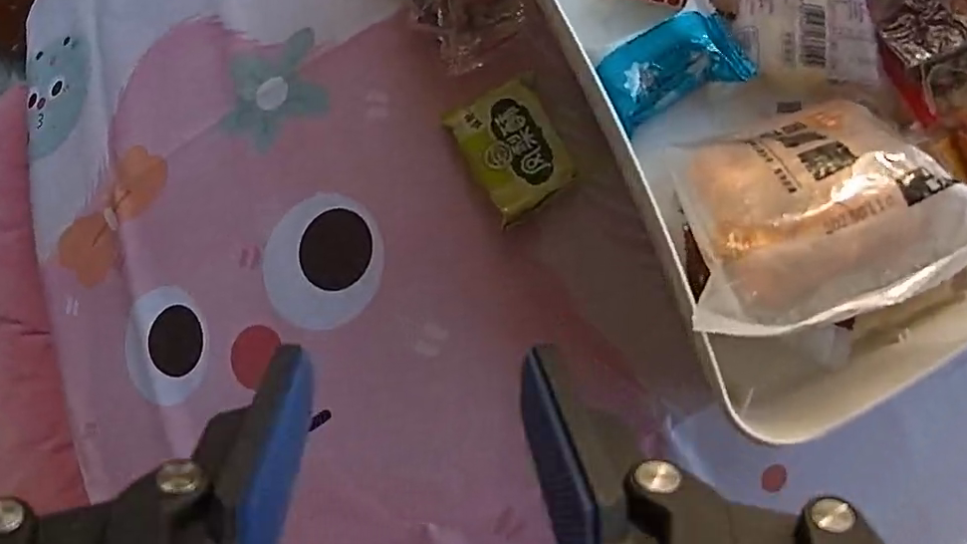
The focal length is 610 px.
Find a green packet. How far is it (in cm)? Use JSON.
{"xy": [509, 143], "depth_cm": 27.0}
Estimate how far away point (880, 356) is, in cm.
17.0
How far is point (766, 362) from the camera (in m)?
0.204
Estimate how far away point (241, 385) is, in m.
0.303
